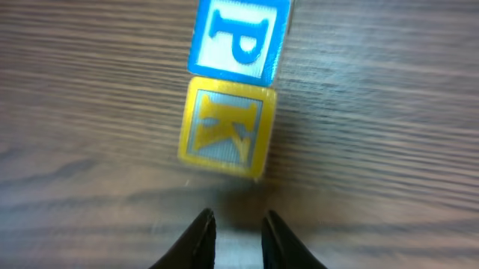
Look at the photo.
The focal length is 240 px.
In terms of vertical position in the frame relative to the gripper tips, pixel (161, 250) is further down.
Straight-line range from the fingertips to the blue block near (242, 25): 0.072 metres.
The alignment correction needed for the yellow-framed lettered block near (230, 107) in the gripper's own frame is 0.002 metres left and 0.045 metres up.
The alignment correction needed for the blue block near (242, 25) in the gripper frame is 0.002 metres right and 0.070 metres up.
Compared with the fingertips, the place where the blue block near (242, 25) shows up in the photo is higher.
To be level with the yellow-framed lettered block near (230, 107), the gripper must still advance 0.006 metres.
